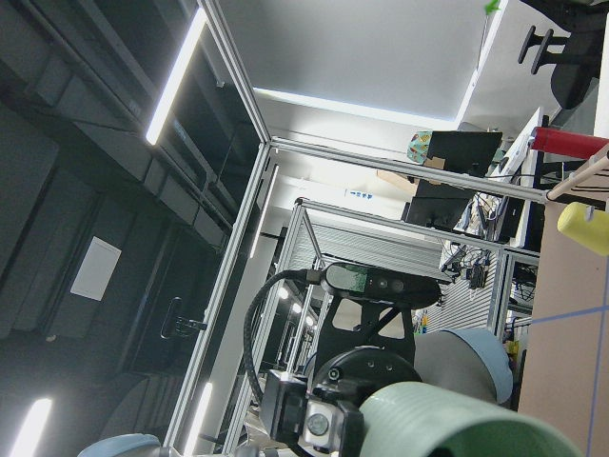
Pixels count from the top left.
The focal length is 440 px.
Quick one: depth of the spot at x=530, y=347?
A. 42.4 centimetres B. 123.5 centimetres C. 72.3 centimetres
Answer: B
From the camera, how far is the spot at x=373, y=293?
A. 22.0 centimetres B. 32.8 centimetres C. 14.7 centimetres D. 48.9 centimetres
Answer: B
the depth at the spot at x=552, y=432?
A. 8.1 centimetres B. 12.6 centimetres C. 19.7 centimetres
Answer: C
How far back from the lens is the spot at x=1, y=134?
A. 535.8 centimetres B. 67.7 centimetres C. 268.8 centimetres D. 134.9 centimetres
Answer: C
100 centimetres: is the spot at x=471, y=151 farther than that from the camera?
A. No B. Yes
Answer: B
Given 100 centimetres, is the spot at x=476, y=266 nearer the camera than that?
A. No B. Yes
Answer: A
